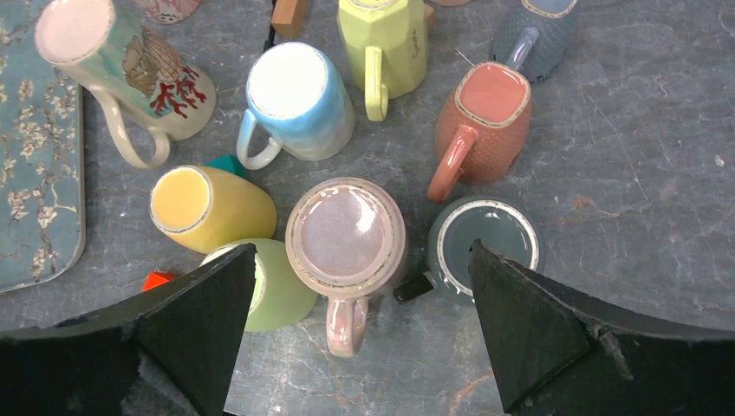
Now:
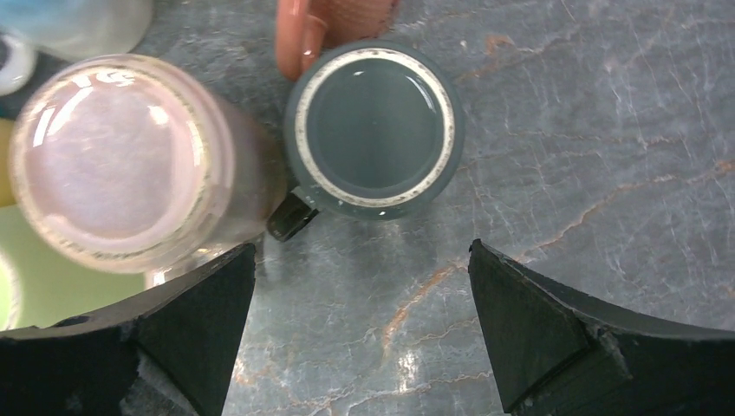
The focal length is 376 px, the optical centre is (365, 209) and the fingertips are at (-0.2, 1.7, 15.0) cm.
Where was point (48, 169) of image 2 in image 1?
[307, 229]
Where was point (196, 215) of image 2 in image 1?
[377, 274]
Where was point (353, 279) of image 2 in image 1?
[438, 348]
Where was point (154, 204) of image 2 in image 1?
[355, 262]
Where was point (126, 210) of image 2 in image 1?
[338, 261]
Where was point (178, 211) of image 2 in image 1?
[369, 269]
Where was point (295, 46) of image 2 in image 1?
[445, 185]
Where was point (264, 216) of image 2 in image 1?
[393, 284]
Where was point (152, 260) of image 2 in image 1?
[344, 292]
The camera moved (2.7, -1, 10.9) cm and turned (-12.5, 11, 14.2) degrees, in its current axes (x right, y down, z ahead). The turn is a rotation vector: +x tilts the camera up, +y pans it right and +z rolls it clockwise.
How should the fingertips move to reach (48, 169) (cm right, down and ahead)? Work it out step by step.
In image 1: (307, 229)
Lens distortion: small
With the camera's turn undone = (307, 229) rotated by (12.5, -11, -14.2) degrees = (226, 170)
Disparity in x = 226 - 48 = 178 px
Pixels from centre = 226 - 365 = -139 px
Depth = (focal length × move right - pixels from centre × move ahead) / disparity = (376 × 2.7 - (-139) × 10.9) / 178 = (1015.2 - (-1515.1)) / 178 = 2530.3 / 178 = 14.2 cm
Right of the camera = (x - centre x) × depth / focal length = (48 - 365) × 14.2 / 376 = -12.0 cm
Down from the camera = (y - centre y) × depth / focal length = (169 - 209) × 14.2 / 376 = -1.5 cm
From the fingertips = (right, down, depth) - fingertips = (-12.0, -1.5, 14.2) - (-0.2, 1.7, 15.0) = (-11.8, -3.2, -0.8) cm
Is that point where the fingertips would close? no
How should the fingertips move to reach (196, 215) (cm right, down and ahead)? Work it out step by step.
In image 1: (377, 274)
Lens distortion: small
With the camera's turn undone = (377, 274) rotated by (12.5, -11, -14.2) degrees = (311, 196)
Disparity in x = 311 - 196 = 115 px
Pixels from centre = 311 - 365 = -54 px
Depth = (focal length × move right - pixels from centre × move ahead) / disparity = (376 × 2.7 - (-54) × 10.9) / 115 = (1015.2 - (-588.6)) / 115 = 1603.8 / 115 = 13.9 cm
Right of the camera = (x - centre x) × depth / focal length = (196 - 365) × 13.9 / 376 = -6.2 cm
Down from the camera = (y - centre y) × depth / focal length = (215 - 209) × 13.9 / 376 = 0.2 cm
From the fingertips = (right, down, depth) - fingertips = (-6.2, 0.2, 13.9) - (-0.2, 1.7, 15.0) = (-6.0, -1.5, -1.1) cm
Is that point where the fingertips would close? no
